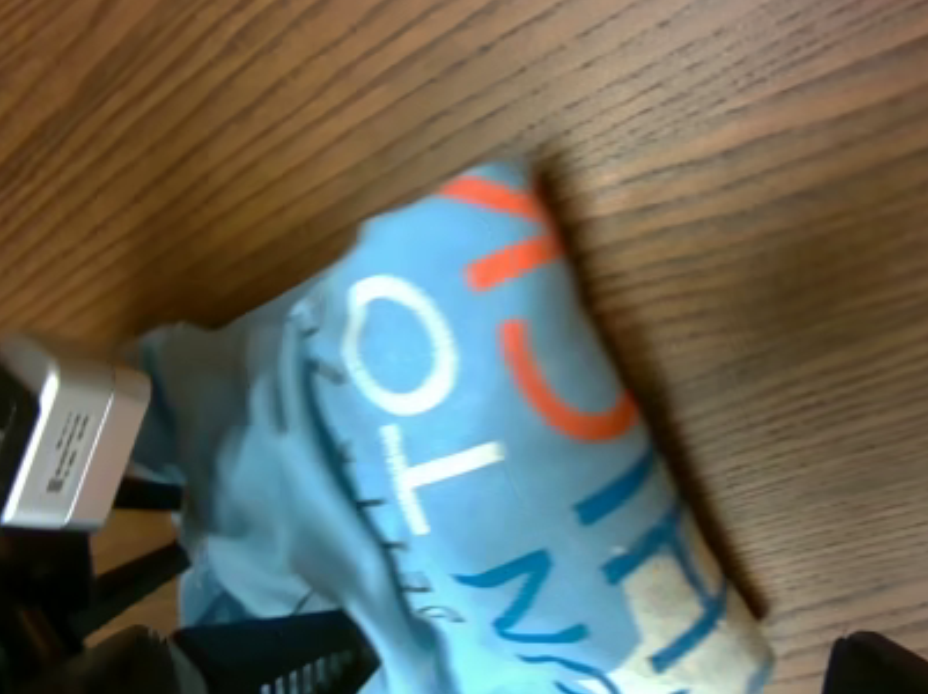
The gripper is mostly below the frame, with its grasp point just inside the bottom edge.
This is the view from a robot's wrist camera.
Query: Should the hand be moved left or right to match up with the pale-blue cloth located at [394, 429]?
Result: My answer: left.
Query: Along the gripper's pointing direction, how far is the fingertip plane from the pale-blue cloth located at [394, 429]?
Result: About 6 in.
